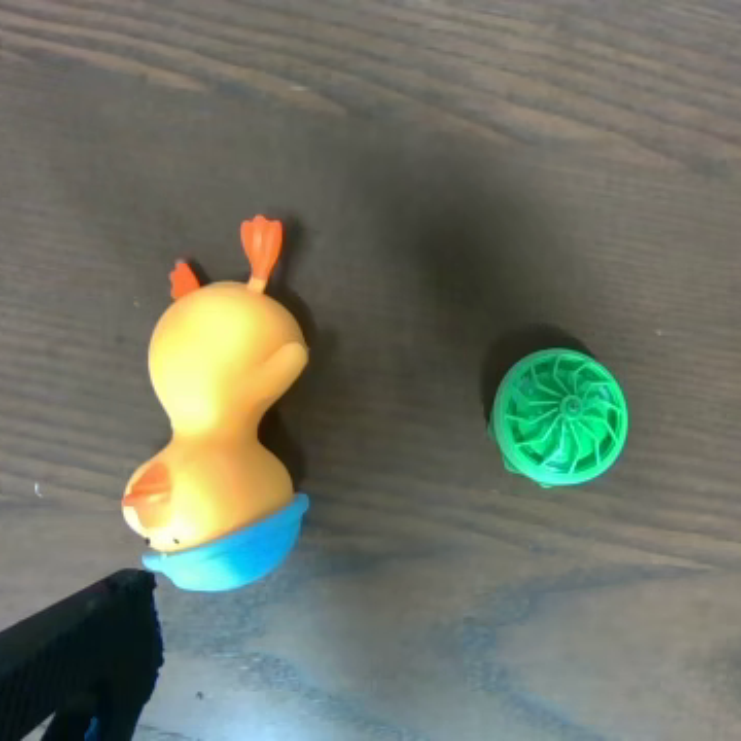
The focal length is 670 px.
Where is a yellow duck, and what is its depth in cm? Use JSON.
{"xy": [213, 507], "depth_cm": 20.4}
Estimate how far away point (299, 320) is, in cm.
27.1
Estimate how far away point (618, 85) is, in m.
0.321
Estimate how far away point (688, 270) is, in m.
0.302
